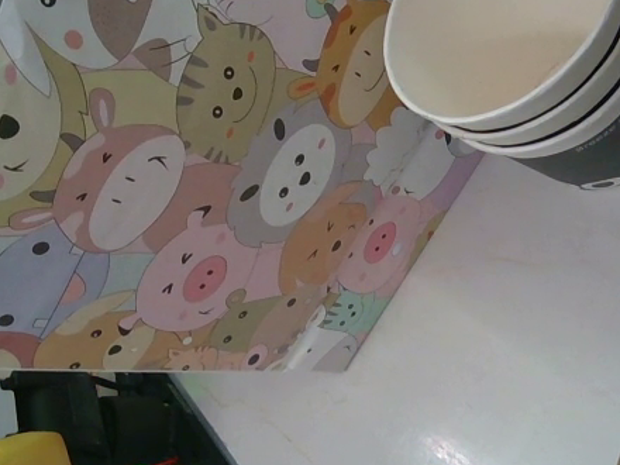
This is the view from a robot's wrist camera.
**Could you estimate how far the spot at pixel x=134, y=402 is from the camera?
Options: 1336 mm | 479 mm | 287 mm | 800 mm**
479 mm

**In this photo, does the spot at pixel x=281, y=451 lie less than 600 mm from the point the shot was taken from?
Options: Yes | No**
Yes

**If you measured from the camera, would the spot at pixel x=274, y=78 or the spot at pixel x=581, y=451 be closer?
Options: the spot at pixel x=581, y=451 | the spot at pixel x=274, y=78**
the spot at pixel x=274, y=78

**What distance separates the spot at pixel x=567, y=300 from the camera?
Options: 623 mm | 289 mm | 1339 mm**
289 mm

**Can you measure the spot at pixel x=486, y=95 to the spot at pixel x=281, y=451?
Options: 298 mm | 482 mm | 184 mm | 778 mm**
298 mm

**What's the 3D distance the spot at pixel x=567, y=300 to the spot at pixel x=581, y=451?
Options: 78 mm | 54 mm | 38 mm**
78 mm

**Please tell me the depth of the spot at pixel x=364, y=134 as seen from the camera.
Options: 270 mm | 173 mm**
270 mm

